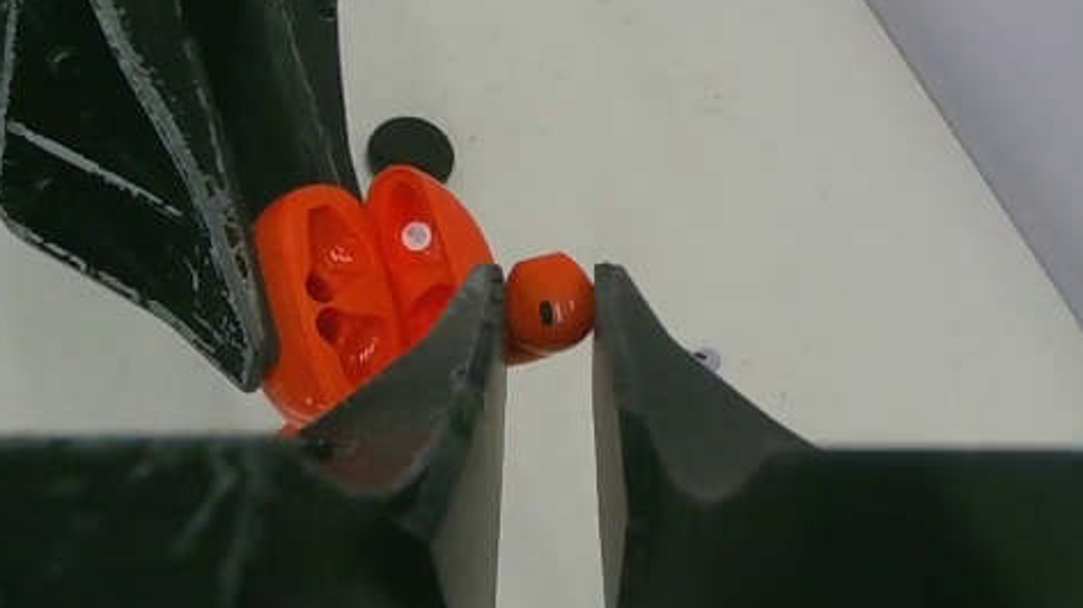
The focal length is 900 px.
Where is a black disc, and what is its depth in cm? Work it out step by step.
Pixel: (416, 143)
Edges: (370, 142), (452, 153)
Size in the image = √((452 - 370)² + (153 - 142)²) = 83 px
Actual size ≈ 4.6 cm
Depth = focal length · actual size / size in the image = 900 · 4.6 / 83 = 49.9 cm
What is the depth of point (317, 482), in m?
0.04
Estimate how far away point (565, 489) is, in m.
0.43
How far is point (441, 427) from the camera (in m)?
0.08
